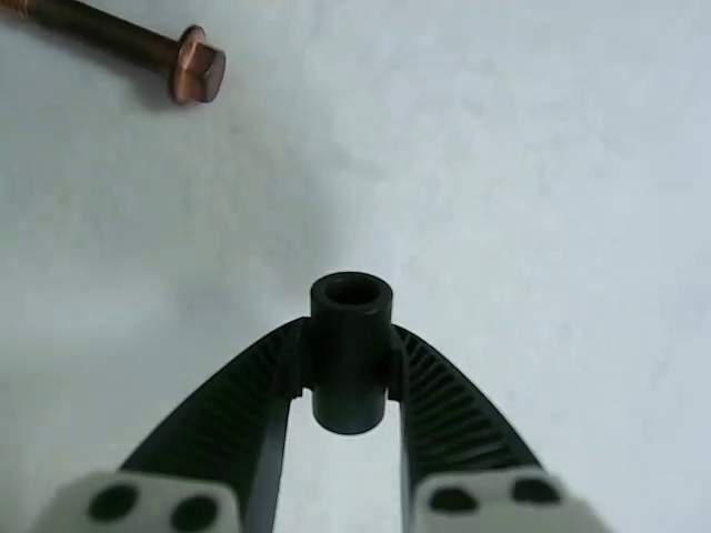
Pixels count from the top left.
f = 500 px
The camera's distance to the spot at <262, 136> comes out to 14.6 centimetres.
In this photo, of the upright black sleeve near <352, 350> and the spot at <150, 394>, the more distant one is the spot at <150, 394>.
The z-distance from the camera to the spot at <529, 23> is 16.0 centimetres.
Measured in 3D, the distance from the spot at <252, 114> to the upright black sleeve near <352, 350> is 7.6 centimetres.
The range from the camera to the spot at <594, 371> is 17.5 centimetres.
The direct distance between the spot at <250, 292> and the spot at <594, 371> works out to 12.0 centimetres.
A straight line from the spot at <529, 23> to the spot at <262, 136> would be 9.2 centimetres long.
